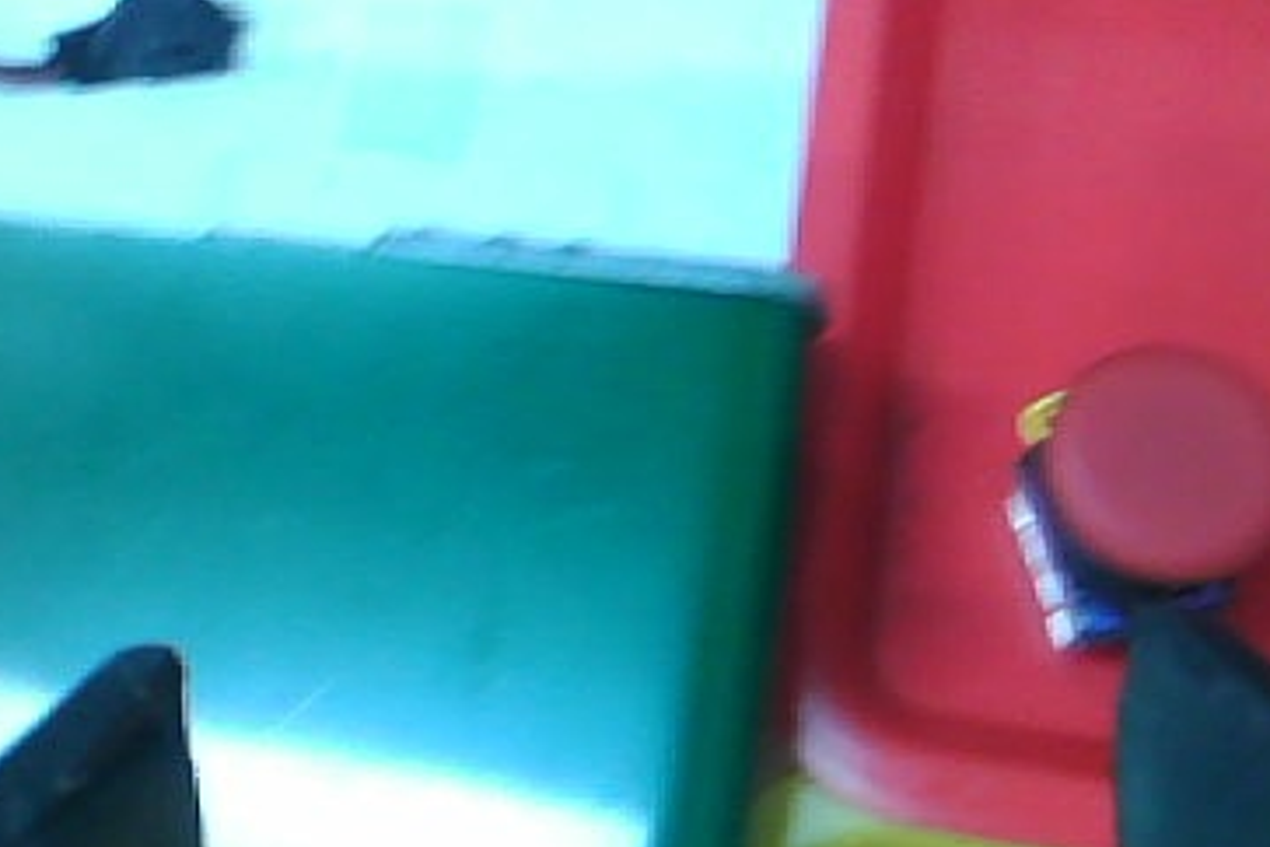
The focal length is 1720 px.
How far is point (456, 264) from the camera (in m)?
0.303
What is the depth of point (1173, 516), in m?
0.264
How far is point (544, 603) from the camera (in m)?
0.281
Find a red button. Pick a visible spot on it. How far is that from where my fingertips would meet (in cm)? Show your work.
Where the fingertips would meet: at (680, 761), depth ≈ 11.7 cm
Red button: at (1163, 453), depth ≈ 26.7 cm
Ahead = object depth - fingertip depth = 26.7 - 11.7 = 15.0 cm
Right of the fingertips ≈ 7.8 cm
Down from the fingertips ≈ -0.7 cm
Total distance = sqrt(ahead^2 + right^2 + down^2) = sqrt(15.0^2 + 7.8^2 + (-0.7)^2) = 16.9 cm
